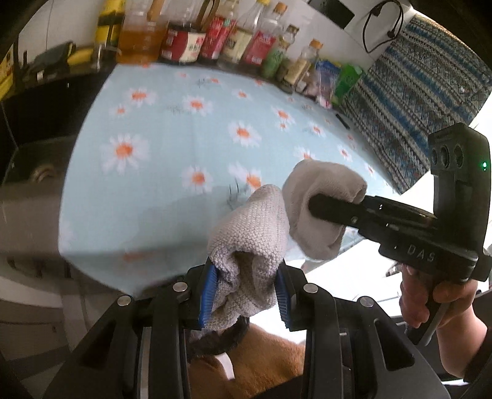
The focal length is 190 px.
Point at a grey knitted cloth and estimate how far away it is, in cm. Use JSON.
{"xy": [248, 243], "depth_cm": 8.8}
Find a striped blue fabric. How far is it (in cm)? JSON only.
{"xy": [386, 111], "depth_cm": 51.5}
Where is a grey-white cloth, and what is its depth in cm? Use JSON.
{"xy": [318, 237], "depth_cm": 14.4}
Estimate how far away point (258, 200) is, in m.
0.119
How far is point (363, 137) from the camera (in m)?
0.646
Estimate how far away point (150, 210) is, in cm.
17.5
